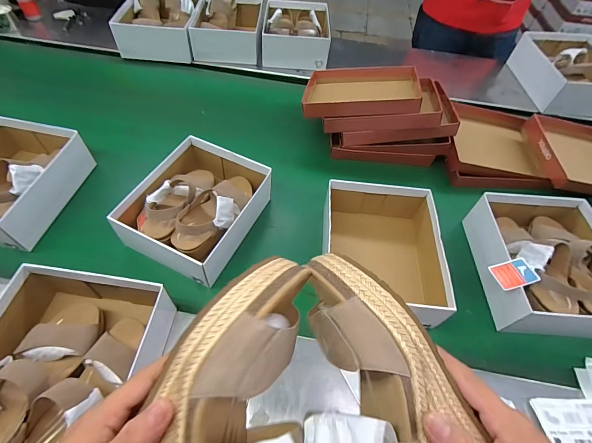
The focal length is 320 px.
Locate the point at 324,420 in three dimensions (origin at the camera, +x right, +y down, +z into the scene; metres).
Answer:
(0.020, 0.143, 0.237)

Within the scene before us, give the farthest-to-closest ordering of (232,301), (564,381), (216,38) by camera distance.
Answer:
1. (216,38)
2. (564,381)
3. (232,301)

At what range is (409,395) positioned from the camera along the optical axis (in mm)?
229

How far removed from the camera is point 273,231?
765mm

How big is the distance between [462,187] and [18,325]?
0.975 m

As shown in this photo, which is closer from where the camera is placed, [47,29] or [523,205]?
[523,205]

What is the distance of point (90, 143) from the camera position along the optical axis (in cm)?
82.9

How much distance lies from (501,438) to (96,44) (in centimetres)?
150.3

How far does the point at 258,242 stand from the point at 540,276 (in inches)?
21.15

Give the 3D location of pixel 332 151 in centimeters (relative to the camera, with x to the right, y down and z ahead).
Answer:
(9.7, -18.7, 87.3)

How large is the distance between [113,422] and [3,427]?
366 mm

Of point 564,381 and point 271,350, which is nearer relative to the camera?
point 271,350

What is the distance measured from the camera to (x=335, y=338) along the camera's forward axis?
0.237 metres

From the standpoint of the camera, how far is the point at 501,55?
1.296 metres

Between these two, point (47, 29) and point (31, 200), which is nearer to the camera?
point (31, 200)

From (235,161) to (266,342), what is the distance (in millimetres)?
571

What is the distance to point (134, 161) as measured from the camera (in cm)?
83.9

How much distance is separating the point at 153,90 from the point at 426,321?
1028mm

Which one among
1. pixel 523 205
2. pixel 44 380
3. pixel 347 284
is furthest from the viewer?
pixel 523 205

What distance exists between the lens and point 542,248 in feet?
1.993

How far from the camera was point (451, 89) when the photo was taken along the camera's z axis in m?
1.311

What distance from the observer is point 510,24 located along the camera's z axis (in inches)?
49.41

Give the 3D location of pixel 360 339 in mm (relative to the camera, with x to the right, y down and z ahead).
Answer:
(45, 83, 231)
